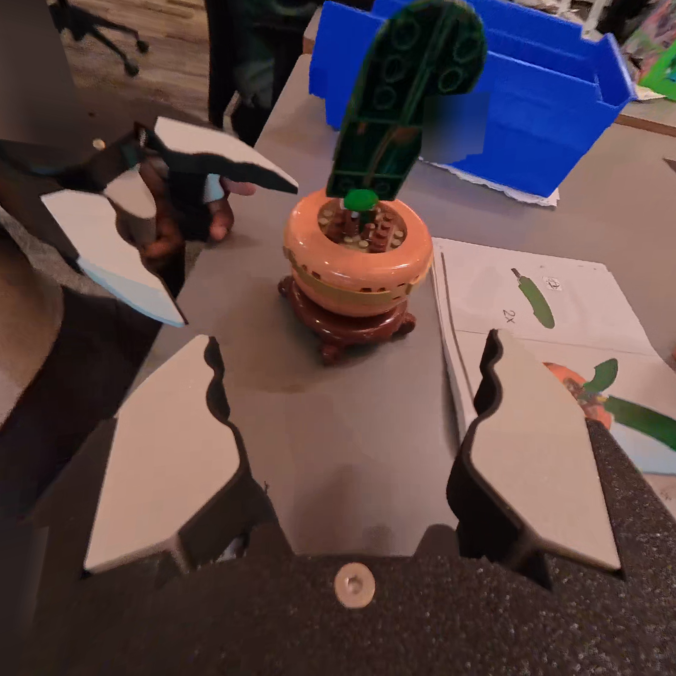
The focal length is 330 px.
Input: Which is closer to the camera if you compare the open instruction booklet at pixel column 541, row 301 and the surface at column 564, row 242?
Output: open instruction booklet at pixel column 541, row 301
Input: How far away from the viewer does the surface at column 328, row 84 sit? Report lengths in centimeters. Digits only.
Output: 35.8
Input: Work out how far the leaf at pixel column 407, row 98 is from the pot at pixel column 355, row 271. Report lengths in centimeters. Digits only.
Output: 7.2
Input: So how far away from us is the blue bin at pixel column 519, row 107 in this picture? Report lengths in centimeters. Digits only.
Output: 30.9
